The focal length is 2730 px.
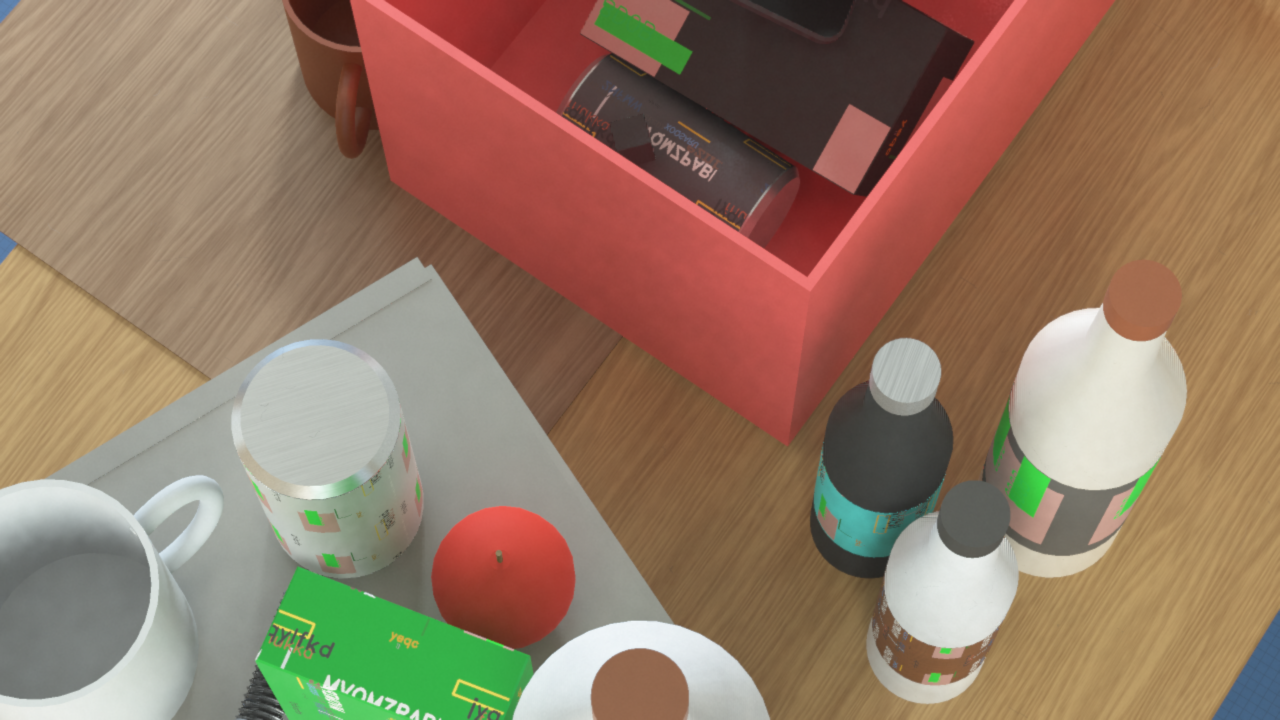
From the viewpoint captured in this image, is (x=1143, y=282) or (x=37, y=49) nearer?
(x=1143, y=282)

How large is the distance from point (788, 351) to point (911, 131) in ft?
0.573

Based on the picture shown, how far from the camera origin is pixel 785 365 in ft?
4.321

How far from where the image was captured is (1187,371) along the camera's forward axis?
1.436 meters

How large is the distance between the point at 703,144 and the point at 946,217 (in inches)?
5.39

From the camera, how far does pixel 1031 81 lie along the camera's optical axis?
141.7 cm

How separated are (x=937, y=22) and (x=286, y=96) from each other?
36.2 cm

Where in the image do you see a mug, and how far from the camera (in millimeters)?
(96,602), 1157 millimeters

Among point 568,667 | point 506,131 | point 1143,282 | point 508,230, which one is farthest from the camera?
point 508,230

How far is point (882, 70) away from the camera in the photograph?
137.4 centimetres

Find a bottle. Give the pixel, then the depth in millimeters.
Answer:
(944,596), 1224 millimeters

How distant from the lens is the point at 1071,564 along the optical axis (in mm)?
1378

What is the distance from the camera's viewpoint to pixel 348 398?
1.063 metres

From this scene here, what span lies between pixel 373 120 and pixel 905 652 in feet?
1.371

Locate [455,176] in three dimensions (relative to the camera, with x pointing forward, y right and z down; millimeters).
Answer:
(1397, -94, -94)

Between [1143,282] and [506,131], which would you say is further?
[506,131]

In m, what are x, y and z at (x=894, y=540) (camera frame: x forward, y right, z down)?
(1.336, 0.125, 0.088)

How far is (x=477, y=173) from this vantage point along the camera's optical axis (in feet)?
4.497

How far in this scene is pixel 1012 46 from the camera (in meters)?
1.301
